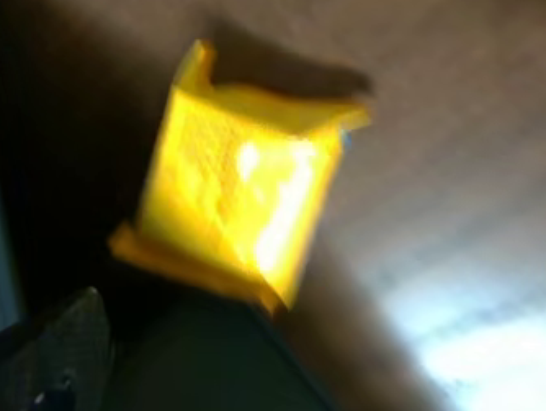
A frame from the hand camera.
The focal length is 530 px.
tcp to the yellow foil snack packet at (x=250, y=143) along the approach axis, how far 63 mm
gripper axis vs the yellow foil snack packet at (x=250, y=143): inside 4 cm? yes
